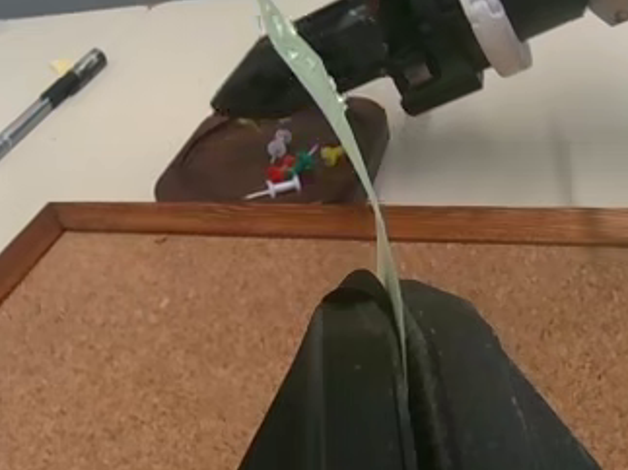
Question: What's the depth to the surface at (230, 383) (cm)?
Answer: 21.1 cm

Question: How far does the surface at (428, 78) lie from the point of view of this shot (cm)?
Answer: 25.9 cm

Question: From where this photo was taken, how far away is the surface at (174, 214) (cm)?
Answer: 28.5 cm

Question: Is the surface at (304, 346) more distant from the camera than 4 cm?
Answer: Yes

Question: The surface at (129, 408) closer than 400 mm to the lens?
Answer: Yes

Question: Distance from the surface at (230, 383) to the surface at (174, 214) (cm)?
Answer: 9.2 cm

